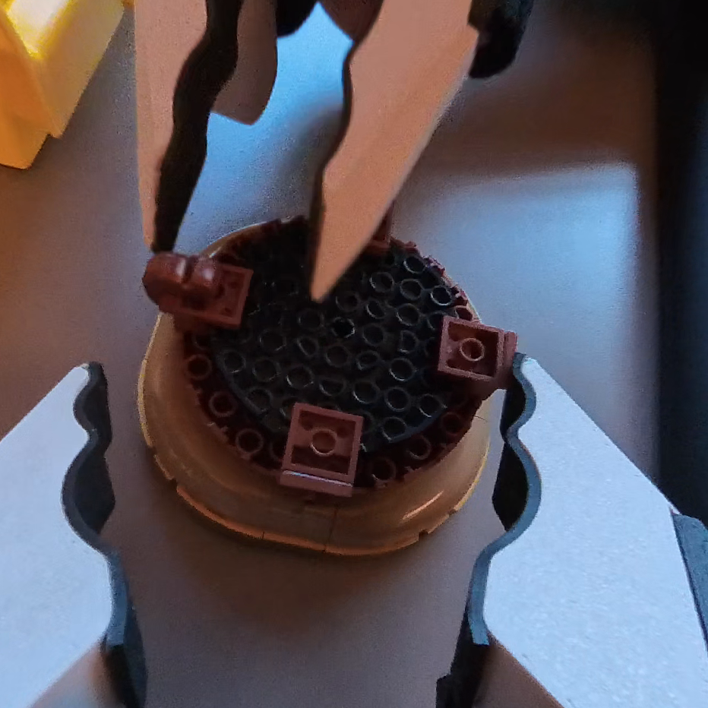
**Question:** Is the spot at pixel (x=624, y=212) or the spot at pixel (x=327, y=279) the nearer one? Use a full sentence.
**Answer:** When the spot at pixel (x=624, y=212) and the spot at pixel (x=327, y=279) are compared by distance to the camera, the closer is the spot at pixel (x=327, y=279).

**Question:** Which is the more distant of the spot at pixel (x=24, y=152) and the spot at pixel (x=450, y=400)? Use a full sentence.
**Answer:** As for the spot at pixel (x=24, y=152) and the spot at pixel (x=450, y=400), the farther away is the spot at pixel (x=24, y=152).

**Question:** How far apart are the spot at pixel (x=24, y=152) and the spot at pixel (x=368, y=694) in real space, point to point, in millimeters? Use a full sentence.
**Answer:** As the crow flies, the spot at pixel (x=24, y=152) to the spot at pixel (x=368, y=694) is 188 mm.

**Question:** At what distance from the camera does the spot at pixel (x=45, y=380) appear, in millimeters? Use a full sentence.
**Answer:** Looking through the camera, the spot at pixel (x=45, y=380) is about 167 mm away.

